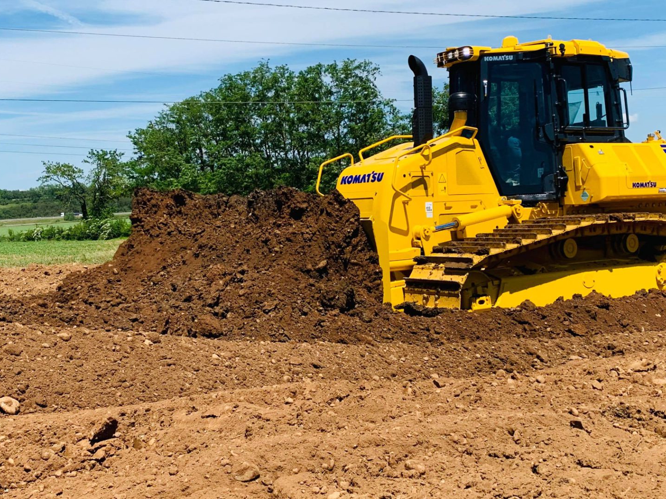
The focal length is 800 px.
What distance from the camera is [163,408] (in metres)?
6.10

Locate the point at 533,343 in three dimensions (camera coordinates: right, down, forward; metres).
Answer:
(2.00, 0.94, 7.97)

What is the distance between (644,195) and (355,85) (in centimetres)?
2932

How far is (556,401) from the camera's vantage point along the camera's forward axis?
6286 mm

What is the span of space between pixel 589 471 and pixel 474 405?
1.43 meters

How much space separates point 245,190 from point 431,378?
31509 mm

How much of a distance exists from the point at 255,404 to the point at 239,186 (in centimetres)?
3208

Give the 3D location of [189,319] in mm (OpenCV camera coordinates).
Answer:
(-1528, 747, 8459)

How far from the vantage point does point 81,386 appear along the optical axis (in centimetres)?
647

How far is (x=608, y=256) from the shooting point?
10.1 m

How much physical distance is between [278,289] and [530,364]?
2.92m

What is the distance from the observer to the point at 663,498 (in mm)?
4478

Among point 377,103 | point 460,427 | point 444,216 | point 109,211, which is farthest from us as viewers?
point 109,211

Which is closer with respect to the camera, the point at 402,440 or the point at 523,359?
the point at 402,440

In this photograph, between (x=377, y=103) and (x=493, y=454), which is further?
(x=377, y=103)

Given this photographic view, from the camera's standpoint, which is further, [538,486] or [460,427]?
[460,427]

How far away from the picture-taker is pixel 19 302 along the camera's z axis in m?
9.68

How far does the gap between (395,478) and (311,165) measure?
32.8 meters

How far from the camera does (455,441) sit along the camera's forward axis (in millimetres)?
5414

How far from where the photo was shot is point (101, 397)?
6.36m

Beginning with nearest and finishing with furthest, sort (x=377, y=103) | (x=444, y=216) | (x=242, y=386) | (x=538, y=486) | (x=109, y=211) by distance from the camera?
(x=538, y=486)
(x=242, y=386)
(x=444, y=216)
(x=377, y=103)
(x=109, y=211)

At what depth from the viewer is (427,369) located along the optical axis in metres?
7.31

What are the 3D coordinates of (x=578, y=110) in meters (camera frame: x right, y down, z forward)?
(3.01, -1.70, 9.80)
